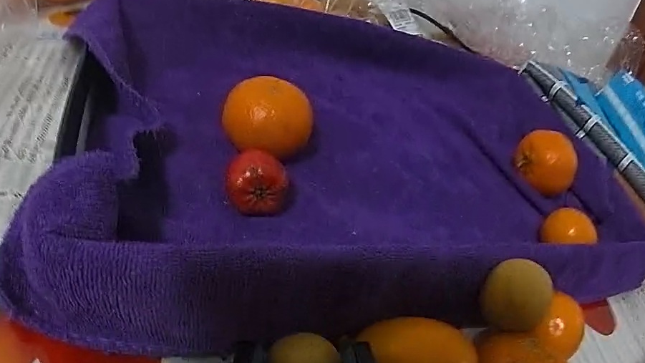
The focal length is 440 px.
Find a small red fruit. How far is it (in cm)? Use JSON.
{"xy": [256, 177], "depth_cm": 15.9}
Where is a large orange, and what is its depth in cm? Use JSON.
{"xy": [268, 115], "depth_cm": 17.9}
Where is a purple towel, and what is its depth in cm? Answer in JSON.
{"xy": [129, 251], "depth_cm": 10.4}
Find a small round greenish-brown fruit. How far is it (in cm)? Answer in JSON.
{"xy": [518, 287], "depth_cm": 13.9}
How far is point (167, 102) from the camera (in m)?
0.20
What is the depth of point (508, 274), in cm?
14.1
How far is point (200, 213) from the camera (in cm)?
16.3
